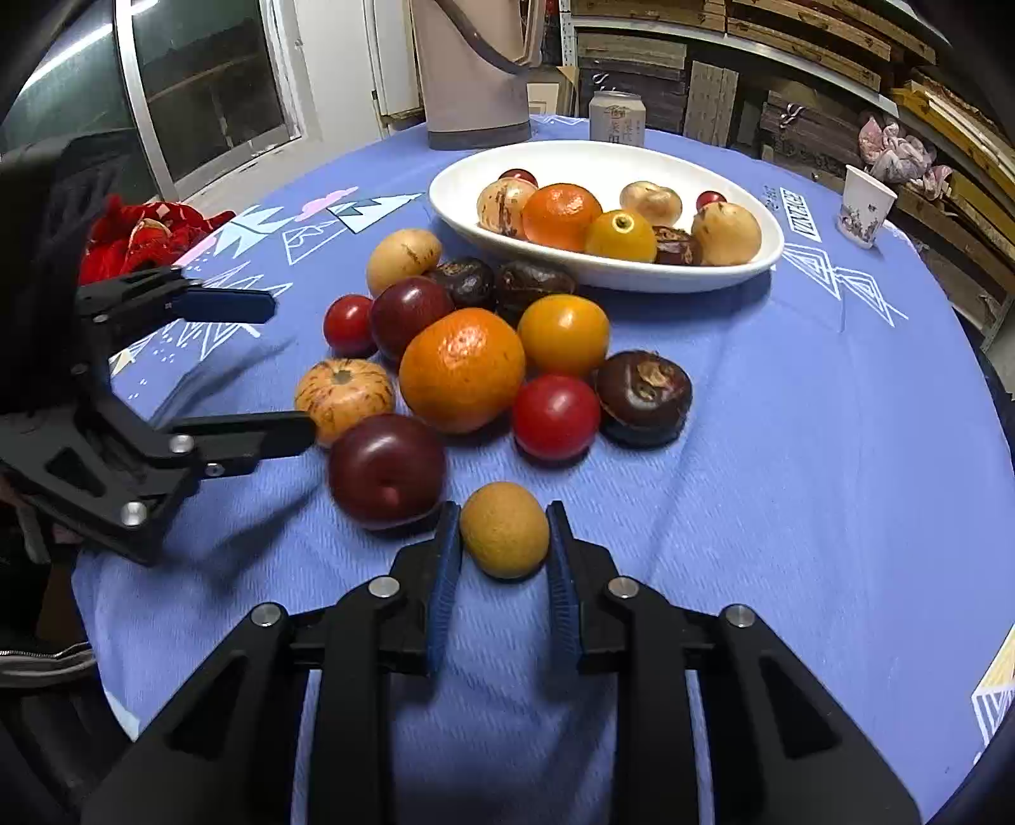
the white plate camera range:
30.7 centimeters
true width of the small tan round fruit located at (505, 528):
2.4 centimeters
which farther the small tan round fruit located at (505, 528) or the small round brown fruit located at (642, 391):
The small round brown fruit
